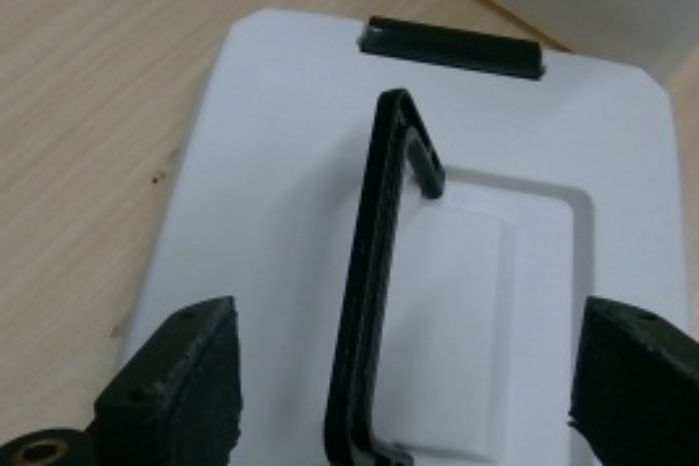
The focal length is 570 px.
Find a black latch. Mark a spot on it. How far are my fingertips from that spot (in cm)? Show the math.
Where the fingertips would meet: at (407, 336), depth: about 11.4 cm
Black latch: at (446, 48), depth: about 21.2 cm
Ahead = object depth - fingertip depth = 21.2 - 11.4 = 9.8 cm
Right of the fingertips: about 2.3 cm
Down from the fingertips: about -10.1 cm
Distance = sqrt(ahead^2 + right^2 + down^2) = sqrt(9.8^2 + 2.3^2 + (-10.1)^2) = 14.3 cm
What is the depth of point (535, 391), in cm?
17.5
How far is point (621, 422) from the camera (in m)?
0.09
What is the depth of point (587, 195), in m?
0.20
